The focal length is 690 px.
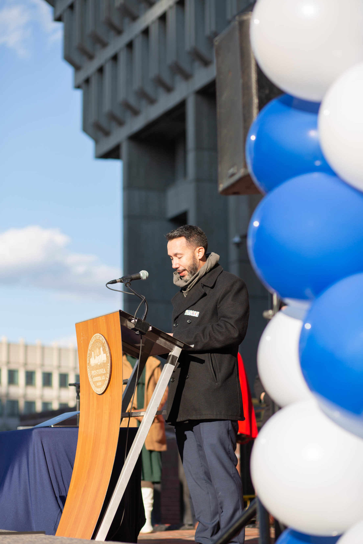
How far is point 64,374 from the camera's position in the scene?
65375mm

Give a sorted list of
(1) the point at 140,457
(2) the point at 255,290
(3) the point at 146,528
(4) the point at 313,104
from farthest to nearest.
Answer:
(2) the point at 255,290
(3) the point at 146,528
(1) the point at 140,457
(4) the point at 313,104

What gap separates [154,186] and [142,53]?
420 centimetres

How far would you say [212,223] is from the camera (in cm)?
2011

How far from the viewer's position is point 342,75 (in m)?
2.04

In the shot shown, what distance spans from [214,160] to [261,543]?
1834 cm

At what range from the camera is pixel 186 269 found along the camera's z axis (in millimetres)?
3625

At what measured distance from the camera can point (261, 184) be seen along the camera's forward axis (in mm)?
2477

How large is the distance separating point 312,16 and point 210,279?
5.64ft

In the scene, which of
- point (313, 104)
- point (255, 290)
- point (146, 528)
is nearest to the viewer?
point (313, 104)

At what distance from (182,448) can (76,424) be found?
2.03m

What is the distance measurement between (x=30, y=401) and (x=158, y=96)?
153 ft

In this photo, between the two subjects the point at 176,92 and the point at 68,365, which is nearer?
the point at 176,92

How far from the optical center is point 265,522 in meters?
2.44

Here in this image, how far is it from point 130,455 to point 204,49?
1735cm

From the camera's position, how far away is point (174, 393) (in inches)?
136

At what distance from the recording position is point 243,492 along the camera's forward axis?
6.97 m

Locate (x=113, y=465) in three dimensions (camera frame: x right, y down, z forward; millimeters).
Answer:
(-335, 955, 3424)

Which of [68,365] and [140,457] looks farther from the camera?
[68,365]

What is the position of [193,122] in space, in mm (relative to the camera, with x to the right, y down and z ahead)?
(350, -4298, 19859)

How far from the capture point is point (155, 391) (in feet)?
10.9

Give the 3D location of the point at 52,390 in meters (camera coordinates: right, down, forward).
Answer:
(-11.95, 11.00, 64.12)

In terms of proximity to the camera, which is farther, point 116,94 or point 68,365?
point 68,365
